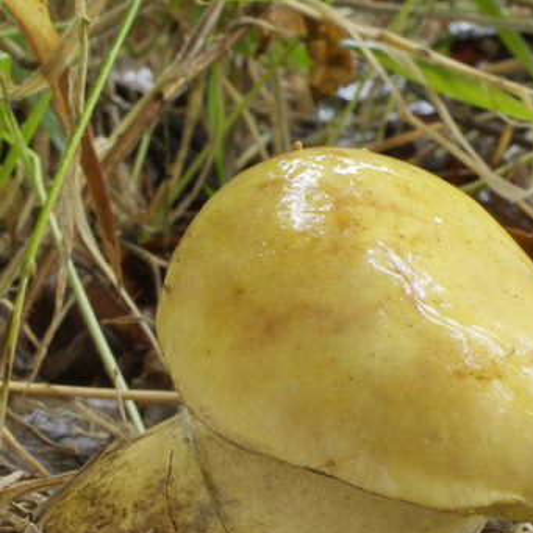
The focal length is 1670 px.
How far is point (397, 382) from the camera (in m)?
0.229
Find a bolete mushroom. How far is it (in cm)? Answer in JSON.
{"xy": [361, 416], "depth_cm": 22.9}
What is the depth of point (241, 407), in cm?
23.3
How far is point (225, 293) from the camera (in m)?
0.240
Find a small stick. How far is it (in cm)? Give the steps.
Location: (94, 393)
Edge pixels: (10, 386), (178, 397)
Size in pixels = √((178 − 10)² + (397 − 386)²) = 168 px
Physical size ≈ 3.3 cm
Distance = focal length × physical size / size in pixels = 1670 × 3.3 / 168 = 32.8 cm
